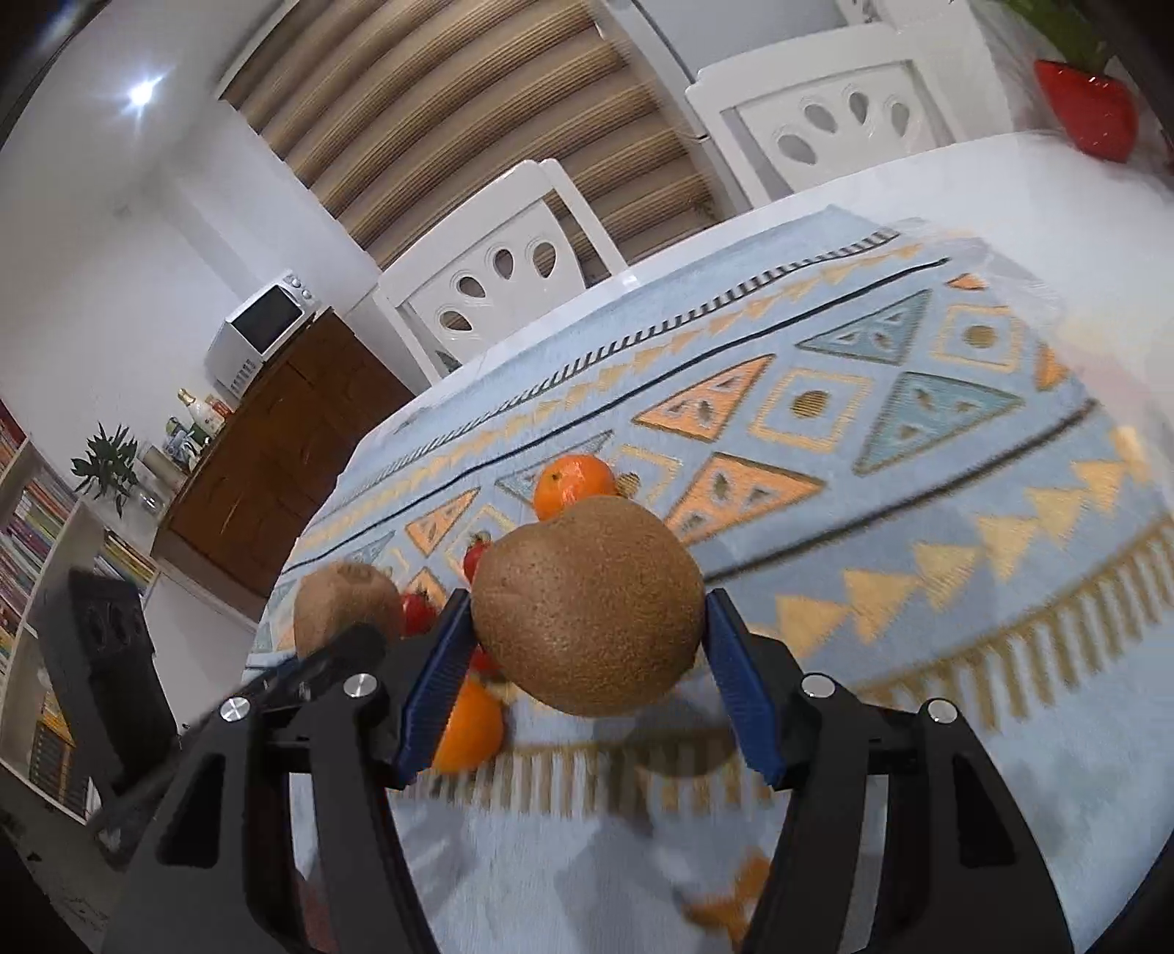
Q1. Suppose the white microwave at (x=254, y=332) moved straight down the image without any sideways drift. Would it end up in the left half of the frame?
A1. yes

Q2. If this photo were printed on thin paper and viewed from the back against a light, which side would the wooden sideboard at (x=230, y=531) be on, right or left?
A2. right

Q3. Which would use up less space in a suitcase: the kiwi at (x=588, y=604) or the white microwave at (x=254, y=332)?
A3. the kiwi

